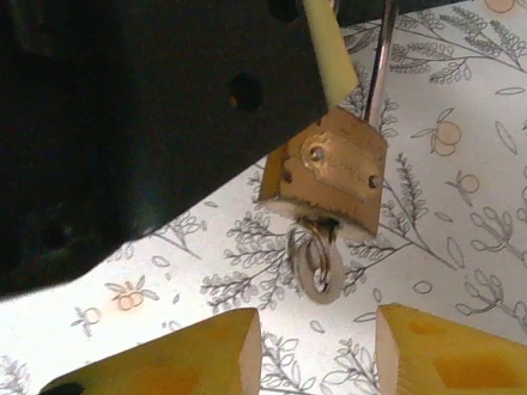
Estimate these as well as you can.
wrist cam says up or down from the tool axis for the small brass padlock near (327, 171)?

up

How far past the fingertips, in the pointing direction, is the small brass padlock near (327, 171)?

0.8 inches

